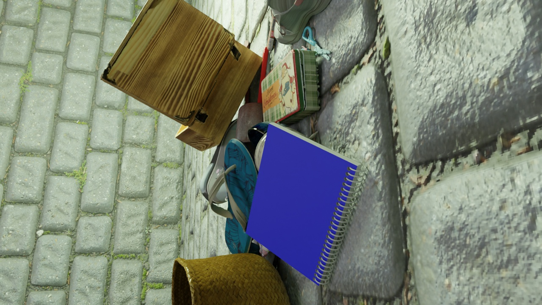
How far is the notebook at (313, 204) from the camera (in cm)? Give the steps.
Edges: (320, 144), (279, 257)
Actual span parallel to the image plane ≈ 18.8 cm
Span in pixels = sqrt((320 - 279)^2 + (257 - 144)^2) = 120 px
Focal length ≈ 390 px
Depth = focal length * actual span / span in pixels = 390 * 18.8 / 120 = 61.1 cm
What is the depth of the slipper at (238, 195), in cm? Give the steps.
Edges: (240, 141), (230, 251)
Actual span parallel to the image plane ≈ 23.2 cm
Span in pixels = sqrt((240 - 230)^2 + (251 - 141)^2) = 110 px
Depth = focal length * actual span / span in pixels = 390 * 23.2 / 110 = 82.3 cm
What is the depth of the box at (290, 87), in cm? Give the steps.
Edges: (291, 50), (291, 124)
Actual span parallel to the image plane ≈ 14.6 cm
Span in pixels = 124 - 50 = 74 px
Depth = focal length * actual span / span in pixels = 390 * 14.6 / 74 = 76.9 cm
